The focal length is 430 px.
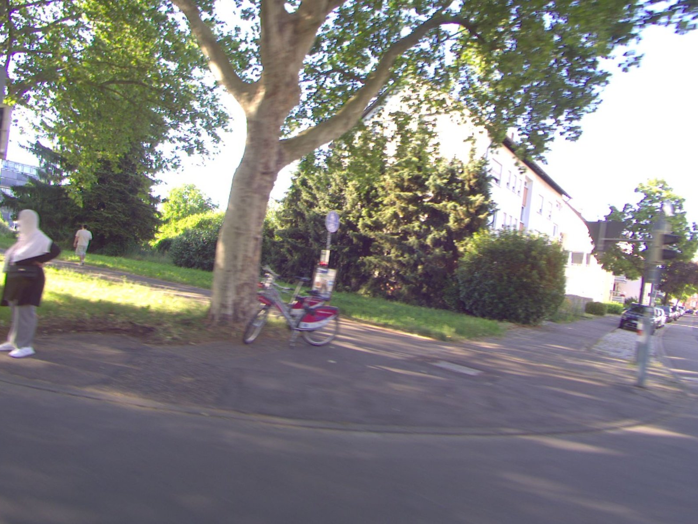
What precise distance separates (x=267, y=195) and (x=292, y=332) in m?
2.31

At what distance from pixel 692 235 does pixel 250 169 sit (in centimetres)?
3230

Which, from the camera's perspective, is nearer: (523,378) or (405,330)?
(523,378)

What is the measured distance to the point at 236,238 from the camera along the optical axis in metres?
7.35

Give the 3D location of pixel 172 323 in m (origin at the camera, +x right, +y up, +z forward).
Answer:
(-2.96, -1.00, 7.22)

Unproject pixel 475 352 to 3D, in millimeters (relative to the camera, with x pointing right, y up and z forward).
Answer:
(2773, -1897, 9331)

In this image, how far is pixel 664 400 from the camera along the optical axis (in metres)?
7.32

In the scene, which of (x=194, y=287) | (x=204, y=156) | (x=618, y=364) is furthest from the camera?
(x=204, y=156)

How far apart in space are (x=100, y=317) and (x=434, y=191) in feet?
55.3

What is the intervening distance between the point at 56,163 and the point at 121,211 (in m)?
7.36

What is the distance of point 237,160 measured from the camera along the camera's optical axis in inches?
290

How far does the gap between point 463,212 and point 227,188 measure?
1491 centimetres

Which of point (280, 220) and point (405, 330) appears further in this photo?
point (280, 220)

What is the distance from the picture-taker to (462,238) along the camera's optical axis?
20720 mm

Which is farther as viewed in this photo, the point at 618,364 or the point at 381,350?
the point at 618,364

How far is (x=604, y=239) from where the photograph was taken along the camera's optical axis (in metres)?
8.82

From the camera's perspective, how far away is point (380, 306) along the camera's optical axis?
17.4 meters

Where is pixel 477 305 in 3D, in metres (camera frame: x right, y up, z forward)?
(5.44, -1.80, 18.19)

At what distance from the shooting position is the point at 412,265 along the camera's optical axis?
2147 cm

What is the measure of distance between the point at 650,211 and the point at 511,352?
925 inches

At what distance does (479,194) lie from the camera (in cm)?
2127

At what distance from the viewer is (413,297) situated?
21.0 meters

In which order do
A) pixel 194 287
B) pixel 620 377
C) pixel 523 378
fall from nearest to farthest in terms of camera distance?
pixel 523 378 < pixel 620 377 < pixel 194 287
